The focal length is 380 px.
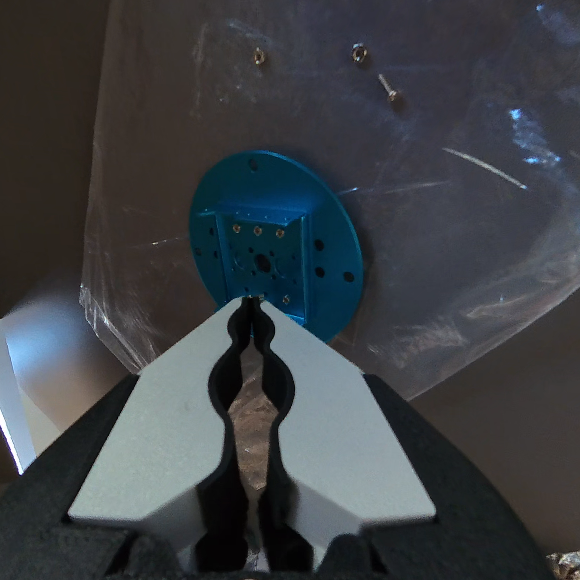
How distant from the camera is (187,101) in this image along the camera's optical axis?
147mm

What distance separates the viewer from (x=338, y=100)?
0.401 feet

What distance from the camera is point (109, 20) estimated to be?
0.490 feet

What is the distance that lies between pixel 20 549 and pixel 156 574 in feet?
0.079

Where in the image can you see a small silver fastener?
(287, 300)

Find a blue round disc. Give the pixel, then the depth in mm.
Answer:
[337, 242], 133 mm

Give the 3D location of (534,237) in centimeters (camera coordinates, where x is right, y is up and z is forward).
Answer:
(6.4, 1.2, 11.1)

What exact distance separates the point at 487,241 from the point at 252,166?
7.8cm

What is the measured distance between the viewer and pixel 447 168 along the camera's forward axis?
0.378 feet

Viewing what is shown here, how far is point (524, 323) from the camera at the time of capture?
12.0 centimetres

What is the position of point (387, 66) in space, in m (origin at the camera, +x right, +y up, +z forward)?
(0.024, 0.057, 0.113)

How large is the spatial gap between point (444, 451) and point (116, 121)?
174 mm

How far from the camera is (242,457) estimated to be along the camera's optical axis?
22.6 cm

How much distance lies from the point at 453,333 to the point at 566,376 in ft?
0.108

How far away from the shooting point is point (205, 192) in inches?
6.05

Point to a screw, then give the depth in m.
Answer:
(391, 92), 0.115 m

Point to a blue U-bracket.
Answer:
(261, 252)

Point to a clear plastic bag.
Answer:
(441, 85)

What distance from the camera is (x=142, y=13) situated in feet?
0.467
